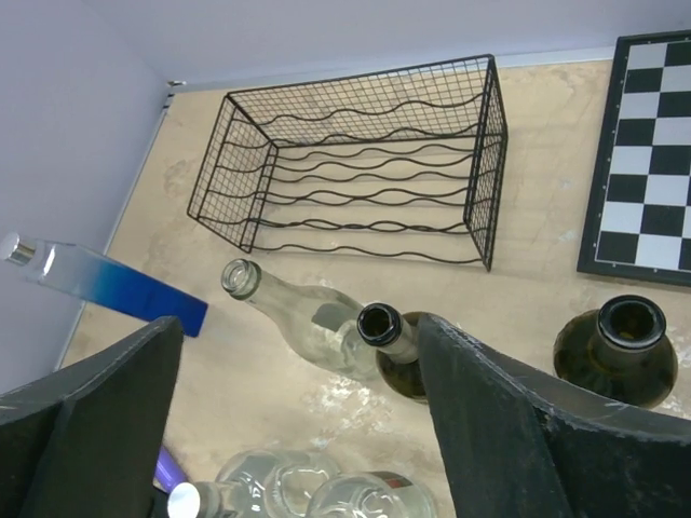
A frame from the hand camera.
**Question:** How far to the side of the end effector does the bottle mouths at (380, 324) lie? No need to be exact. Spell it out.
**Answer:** two inches right

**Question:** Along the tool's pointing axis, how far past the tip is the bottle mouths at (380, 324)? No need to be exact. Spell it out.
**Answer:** four inches

